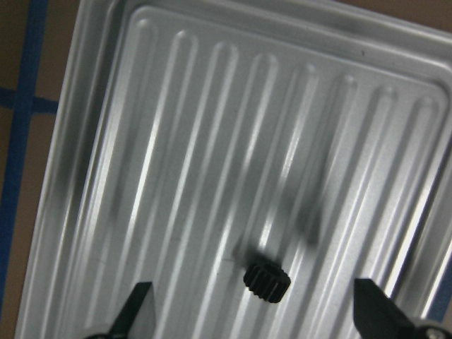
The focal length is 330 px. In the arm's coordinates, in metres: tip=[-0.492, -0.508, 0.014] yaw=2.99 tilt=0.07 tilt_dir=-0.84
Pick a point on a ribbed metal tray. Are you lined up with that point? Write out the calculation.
Ribbed metal tray: at (176, 141)
Going straight down, the gripper lands at: (251, 287)
Error right in the image ≈ -0.036 m
Error up in the image ≈ 0.071 m
Image right, in the arm's axes = (cos(yaw), sin(yaw)) = (cos(2.99), sin(2.99)) = (-0.989, 0.151)
Image up, in the arm's axes = (-sin(yaw), cos(yaw)) = (-0.151, -0.989)
Move = error right × image right + error up × image up = -0.036 × (-0.989, 0.151) + 0.071 × (-0.151, -0.989) = (0.025, -0.076) m
New position = tip + move = (-0.492, -0.508) + (0.025, -0.076) = (-0.467, -0.584) m
Length of the move = √(0.025² + (-0.076)²) = 0.080 m
Lined up (within 0.02 m)? 0.080 ≥ 0.02, so no
